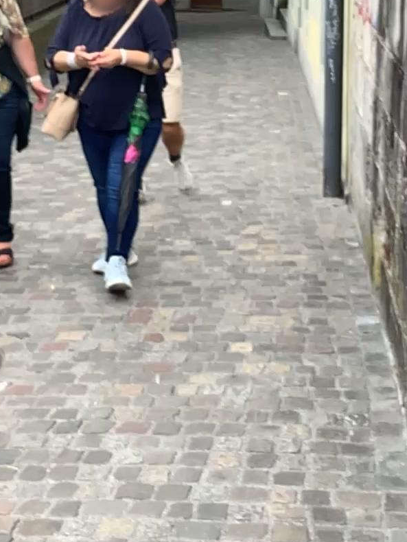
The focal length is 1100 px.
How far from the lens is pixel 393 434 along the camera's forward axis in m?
3.27

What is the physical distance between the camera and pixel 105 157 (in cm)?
463

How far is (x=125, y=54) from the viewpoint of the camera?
180 inches

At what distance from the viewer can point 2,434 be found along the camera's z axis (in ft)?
11.0

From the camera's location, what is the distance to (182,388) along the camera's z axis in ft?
12.0

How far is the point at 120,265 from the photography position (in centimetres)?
464

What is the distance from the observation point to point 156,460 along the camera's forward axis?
3157 mm

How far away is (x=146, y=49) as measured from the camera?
4.61 metres
